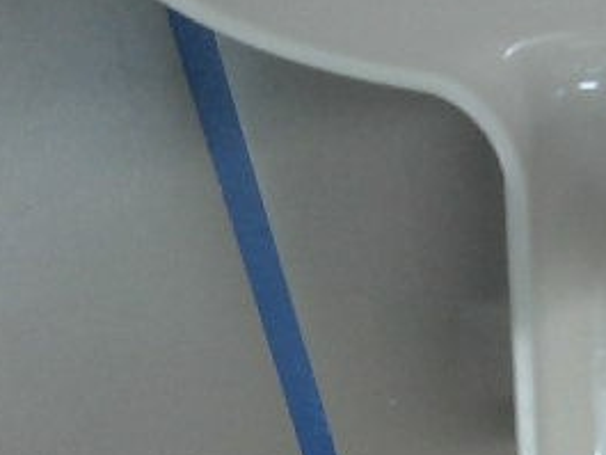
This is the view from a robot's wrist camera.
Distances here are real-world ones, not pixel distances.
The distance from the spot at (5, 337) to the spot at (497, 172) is 14 centimetres.
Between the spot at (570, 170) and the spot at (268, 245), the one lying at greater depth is the spot at (268, 245).
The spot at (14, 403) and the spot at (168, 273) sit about 7 centimetres from each other.
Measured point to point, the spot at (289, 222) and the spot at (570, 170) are 10 centimetres apart.
